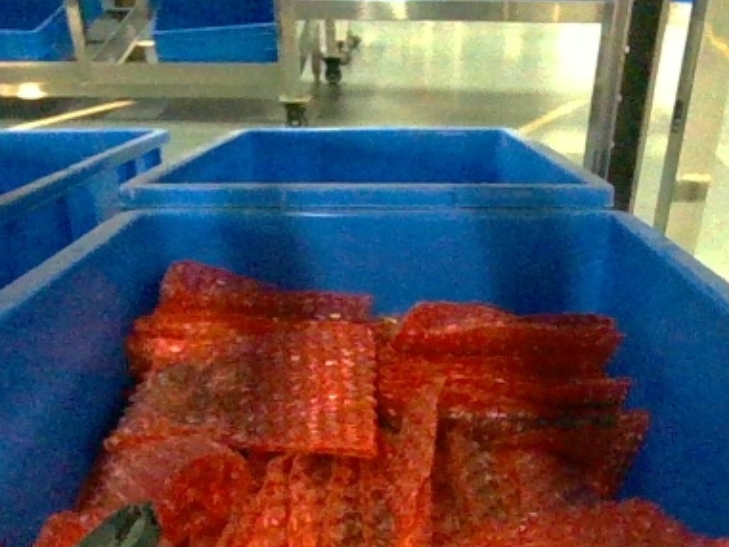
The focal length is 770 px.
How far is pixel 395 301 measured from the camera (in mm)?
549

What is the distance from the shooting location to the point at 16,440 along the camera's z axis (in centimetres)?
33.5

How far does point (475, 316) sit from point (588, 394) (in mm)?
80

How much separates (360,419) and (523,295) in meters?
0.208

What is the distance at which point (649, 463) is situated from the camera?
408mm

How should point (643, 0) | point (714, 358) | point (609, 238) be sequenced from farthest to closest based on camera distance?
point (643, 0), point (609, 238), point (714, 358)

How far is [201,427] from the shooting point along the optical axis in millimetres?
384

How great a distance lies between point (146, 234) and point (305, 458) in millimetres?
228

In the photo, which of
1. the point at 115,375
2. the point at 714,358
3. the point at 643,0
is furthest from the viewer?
the point at 643,0

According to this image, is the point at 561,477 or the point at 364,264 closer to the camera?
the point at 561,477

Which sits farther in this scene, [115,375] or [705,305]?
[115,375]

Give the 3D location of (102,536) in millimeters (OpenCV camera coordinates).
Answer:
(-30, 31, 88)

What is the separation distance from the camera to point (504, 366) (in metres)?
0.445

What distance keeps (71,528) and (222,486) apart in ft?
0.228

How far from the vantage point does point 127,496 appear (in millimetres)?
338

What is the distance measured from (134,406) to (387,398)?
136 mm

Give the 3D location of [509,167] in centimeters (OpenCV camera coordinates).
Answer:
(16.7, -12.1, 89.6)

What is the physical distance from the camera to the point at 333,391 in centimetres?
40.7

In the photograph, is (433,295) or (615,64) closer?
(433,295)

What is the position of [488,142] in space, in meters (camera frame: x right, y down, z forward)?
(0.157, -0.163, 0.985)

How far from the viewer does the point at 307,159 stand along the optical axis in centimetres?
98.8

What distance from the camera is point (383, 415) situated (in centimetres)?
41.0

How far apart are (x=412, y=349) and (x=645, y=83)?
0.471 meters
